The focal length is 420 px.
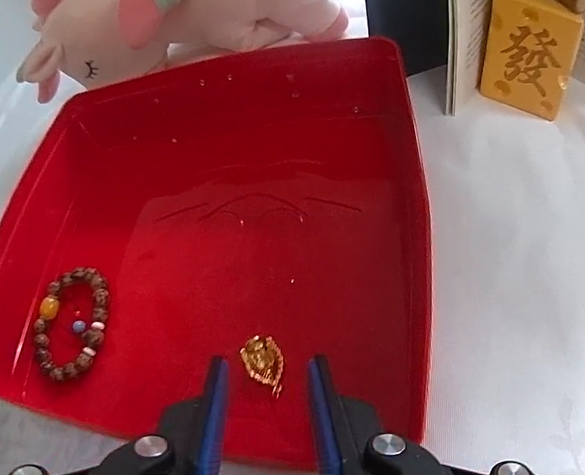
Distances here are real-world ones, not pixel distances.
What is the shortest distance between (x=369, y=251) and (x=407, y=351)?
0.063m

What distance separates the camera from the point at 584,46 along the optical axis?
0.821ft

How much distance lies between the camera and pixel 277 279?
0.236 metres

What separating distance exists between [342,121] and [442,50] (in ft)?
0.358

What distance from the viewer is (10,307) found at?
227mm

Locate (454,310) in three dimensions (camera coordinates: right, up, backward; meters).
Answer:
(0.084, -0.037, -0.201)

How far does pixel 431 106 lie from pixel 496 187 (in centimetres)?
8.4

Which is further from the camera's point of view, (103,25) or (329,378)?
(103,25)

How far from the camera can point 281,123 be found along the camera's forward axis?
0.979ft

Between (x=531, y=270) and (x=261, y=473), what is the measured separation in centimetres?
17.9

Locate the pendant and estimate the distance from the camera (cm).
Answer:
(263, 361), 20.6 cm

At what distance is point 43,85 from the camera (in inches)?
13.48

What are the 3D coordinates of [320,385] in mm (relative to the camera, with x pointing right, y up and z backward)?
(8, -39, -106)

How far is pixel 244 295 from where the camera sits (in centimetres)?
23.5

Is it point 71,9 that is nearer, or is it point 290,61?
point 290,61

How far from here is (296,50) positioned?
24.5cm

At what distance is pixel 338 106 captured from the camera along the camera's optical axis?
280 mm

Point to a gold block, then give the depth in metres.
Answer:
(529, 50), 0.232 metres

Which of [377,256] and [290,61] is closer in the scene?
[377,256]
